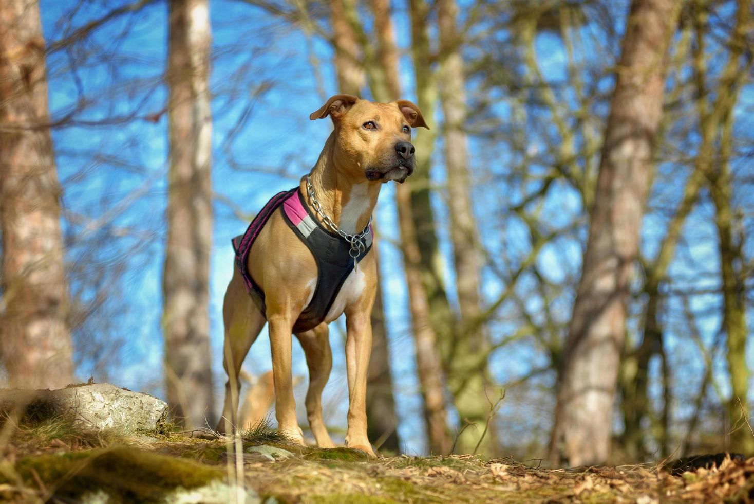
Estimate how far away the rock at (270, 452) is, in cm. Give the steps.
Edge pixels: (249, 447), (290, 457)
True span ≈ 21.5 cm
Apparent span = √((290 − 249)² + (457 − 447)²) = 42 px
Focal length ≈ 720 px
Depth = focal length × true span / apparent span = 720 × 21.5 / 42 = 368.6 cm
